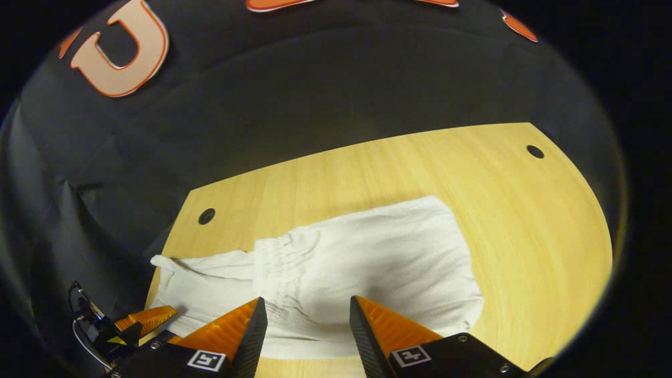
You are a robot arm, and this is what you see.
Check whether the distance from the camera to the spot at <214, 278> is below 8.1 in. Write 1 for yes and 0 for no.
0
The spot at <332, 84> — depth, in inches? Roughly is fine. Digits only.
13
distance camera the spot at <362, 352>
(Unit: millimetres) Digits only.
81
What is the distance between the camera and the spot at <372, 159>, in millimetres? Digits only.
437
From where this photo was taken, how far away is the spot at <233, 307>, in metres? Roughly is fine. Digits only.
0.24
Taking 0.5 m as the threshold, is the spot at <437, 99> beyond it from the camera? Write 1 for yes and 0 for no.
0
